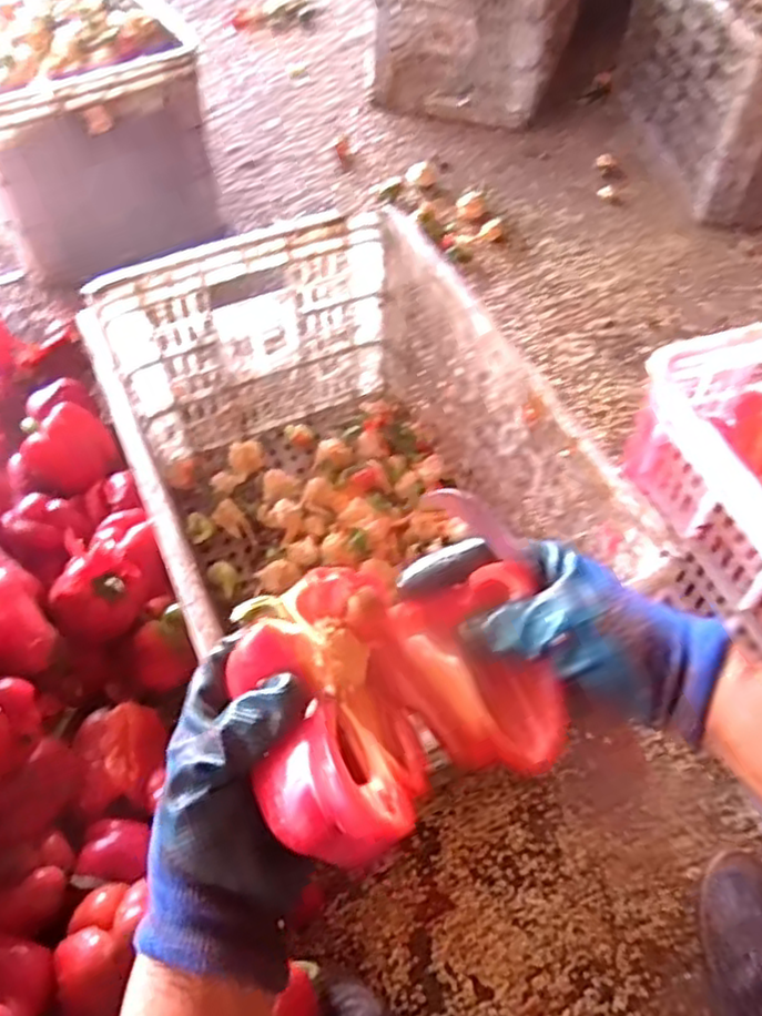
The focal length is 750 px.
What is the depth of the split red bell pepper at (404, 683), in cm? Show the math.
Edges: (228, 694), (564, 694)
Actual size ≈ 16.5 cm
Size in the image = 564 - 228 = 336 px
Distance = focal length × actual size / size in the image = 750 × 16.5 / 336 = 36.8 cm
